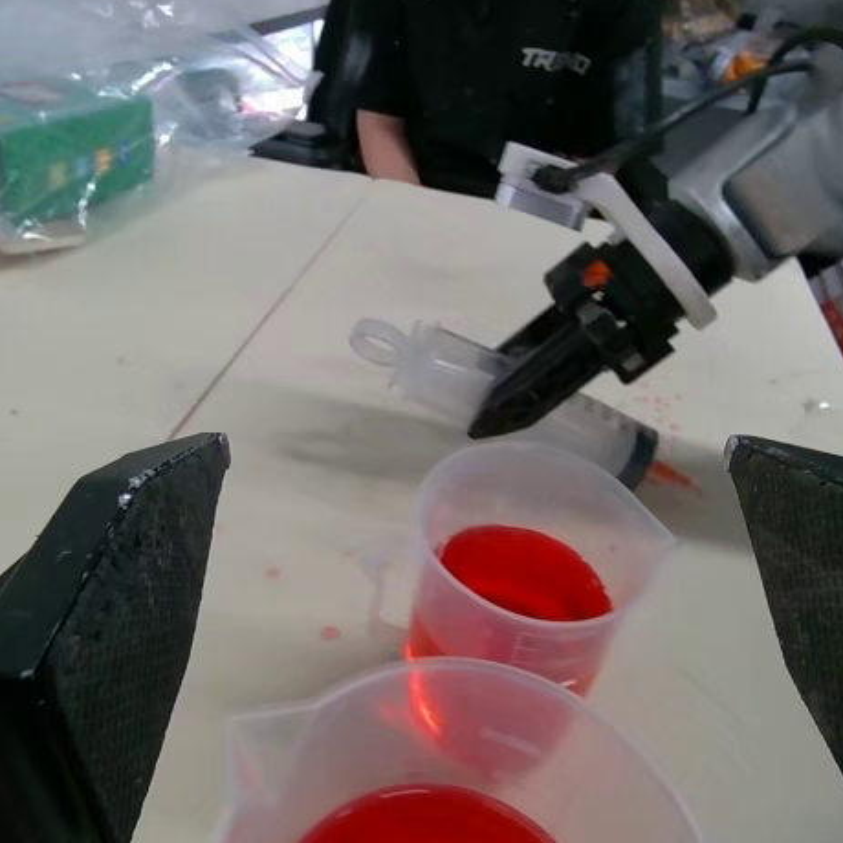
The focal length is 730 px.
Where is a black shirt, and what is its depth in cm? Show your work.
Location: (492, 55)
Endpoints: (365, 79), (614, 79)
Apparent size = 614 − 365 = 249 px
Actual size ≈ 34.8 cm
Depth = focal length × actual size / apparent size = 730 × 34.8 / 249 = 102.0 cm
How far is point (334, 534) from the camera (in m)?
0.323
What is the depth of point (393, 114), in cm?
106.2
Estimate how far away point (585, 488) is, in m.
0.256
